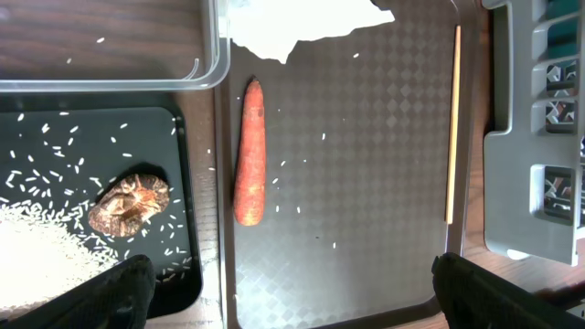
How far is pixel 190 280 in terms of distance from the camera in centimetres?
28.9

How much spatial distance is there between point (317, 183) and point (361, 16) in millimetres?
169

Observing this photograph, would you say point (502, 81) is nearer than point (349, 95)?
No

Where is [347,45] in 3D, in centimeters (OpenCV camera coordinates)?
(5.4, -12.6, 31.1)

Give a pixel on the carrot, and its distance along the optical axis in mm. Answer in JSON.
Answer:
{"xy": [250, 150], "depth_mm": 277}

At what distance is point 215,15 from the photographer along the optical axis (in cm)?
21.9

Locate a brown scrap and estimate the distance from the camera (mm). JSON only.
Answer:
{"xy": [128, 206], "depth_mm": 250}

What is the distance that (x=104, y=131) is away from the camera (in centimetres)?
25.1

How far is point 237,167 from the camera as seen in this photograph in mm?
282

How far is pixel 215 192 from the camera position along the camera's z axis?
0.288 metres

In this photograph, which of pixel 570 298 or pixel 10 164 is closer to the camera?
pixel 10 164

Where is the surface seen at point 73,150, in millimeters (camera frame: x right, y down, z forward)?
(-186, -12, 245)

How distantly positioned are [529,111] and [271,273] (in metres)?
0.341

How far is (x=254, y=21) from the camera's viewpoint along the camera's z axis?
251 millimetres

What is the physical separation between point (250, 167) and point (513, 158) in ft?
1.035

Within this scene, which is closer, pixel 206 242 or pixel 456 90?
pixel 206 242

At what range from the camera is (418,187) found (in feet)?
1.187

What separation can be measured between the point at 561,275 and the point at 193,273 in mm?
565

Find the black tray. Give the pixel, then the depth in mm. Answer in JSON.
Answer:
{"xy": [137, 128], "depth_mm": 259}

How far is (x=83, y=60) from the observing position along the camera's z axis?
242 millimetres
